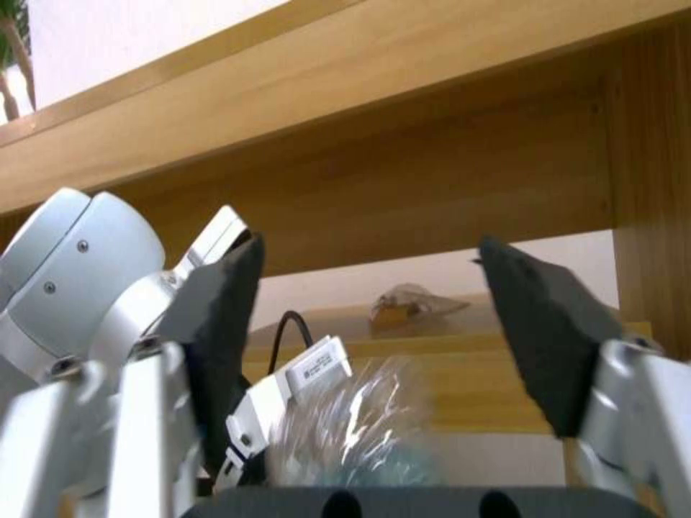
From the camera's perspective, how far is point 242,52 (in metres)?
0.369

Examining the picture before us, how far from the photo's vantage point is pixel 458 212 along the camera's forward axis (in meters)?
0.643

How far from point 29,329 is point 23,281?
0.88 inches

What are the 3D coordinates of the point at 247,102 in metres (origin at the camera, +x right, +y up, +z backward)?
(-0.105, 0.124, -0.369)

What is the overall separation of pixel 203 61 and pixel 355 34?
0.577ft

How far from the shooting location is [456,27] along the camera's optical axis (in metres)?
0.301

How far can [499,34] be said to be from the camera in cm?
29.0

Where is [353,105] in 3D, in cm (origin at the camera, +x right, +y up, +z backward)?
(0.6, 10.9, -33.1)

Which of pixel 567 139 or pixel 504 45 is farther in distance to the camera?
pixel 567 139

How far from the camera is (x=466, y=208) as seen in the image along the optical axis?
638mm

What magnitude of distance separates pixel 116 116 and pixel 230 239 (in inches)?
11.66

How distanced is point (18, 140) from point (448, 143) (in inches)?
26.15

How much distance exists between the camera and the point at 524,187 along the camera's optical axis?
61.0 centimetres

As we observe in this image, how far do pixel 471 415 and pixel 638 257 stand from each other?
298mm

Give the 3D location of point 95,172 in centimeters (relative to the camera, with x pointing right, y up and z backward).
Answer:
(-32.1, 8.3, -44.4)

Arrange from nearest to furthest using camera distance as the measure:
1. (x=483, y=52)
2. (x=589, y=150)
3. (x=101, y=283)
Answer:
1. (x=101, y=283)
2. (x=483, y=52)
3. (x=589, y=150)

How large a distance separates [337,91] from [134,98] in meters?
0.262

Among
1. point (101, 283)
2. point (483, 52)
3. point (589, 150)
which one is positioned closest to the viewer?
point (101, 283)

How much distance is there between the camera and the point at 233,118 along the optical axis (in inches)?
14.76

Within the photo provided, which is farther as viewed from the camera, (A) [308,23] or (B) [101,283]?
(A) [308,23]

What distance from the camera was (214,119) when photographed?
382 millimetres

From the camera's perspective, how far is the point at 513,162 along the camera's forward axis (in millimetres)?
611

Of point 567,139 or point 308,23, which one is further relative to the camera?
point 567,139
